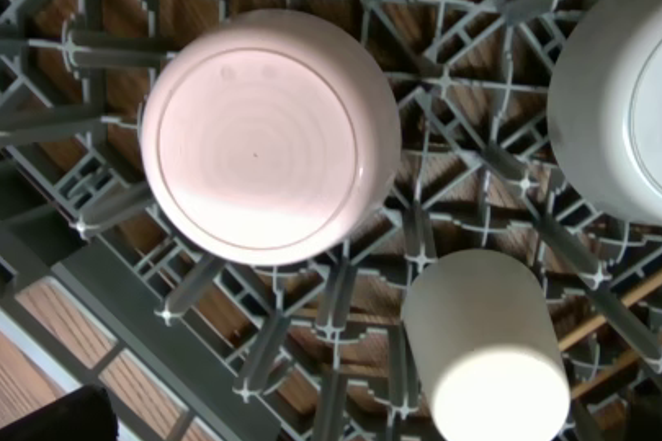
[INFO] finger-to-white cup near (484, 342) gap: 125 mm
